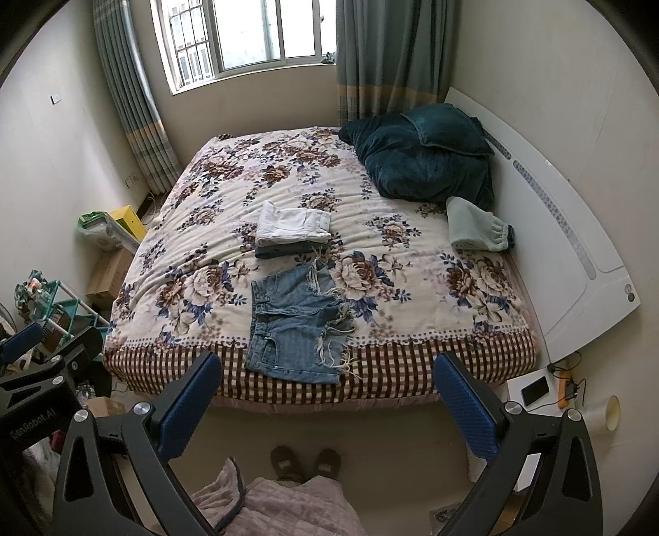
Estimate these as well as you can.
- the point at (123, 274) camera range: 139 centimeters
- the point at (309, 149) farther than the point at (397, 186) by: 34 centimeters
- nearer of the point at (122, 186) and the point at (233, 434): The point at (233, 434)
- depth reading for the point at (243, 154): 145 centimeters
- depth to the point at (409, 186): 108 centimeters
